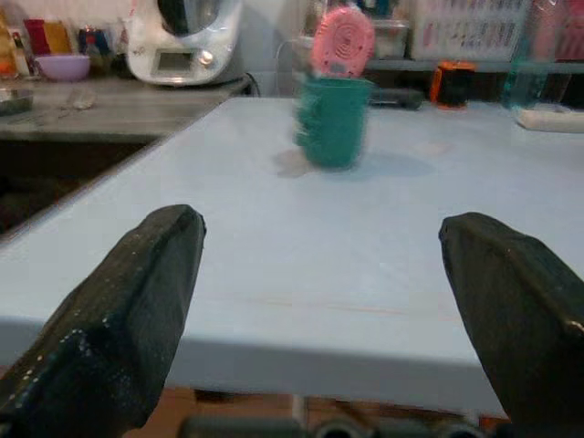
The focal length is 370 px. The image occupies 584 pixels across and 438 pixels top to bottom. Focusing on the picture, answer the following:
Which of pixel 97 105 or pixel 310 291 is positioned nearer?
pixel 310 291

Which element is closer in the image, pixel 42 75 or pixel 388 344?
pixel 388 344

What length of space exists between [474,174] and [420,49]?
0.50 metres

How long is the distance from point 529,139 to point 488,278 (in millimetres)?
593

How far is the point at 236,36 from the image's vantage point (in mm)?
916

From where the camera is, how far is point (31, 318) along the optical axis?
20.8cm

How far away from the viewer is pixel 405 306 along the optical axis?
0.22m

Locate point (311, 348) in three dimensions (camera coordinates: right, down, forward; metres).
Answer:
(0.011, 0.069, 0.192)

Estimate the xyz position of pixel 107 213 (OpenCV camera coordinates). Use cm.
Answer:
(-16.0, -0.1, 32.2)

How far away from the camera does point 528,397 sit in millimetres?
68

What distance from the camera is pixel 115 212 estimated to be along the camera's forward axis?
12.82 inches

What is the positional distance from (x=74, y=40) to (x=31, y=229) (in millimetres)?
1108

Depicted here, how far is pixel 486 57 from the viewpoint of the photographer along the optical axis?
0.79 metres

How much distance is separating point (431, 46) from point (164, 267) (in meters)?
0.88

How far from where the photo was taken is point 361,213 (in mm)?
328

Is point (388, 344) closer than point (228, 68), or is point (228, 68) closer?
point (388, 344)

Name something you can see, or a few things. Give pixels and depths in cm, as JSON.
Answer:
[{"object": "cup", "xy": [332, 121], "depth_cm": 38.7}]

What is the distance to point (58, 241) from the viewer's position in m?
0.28
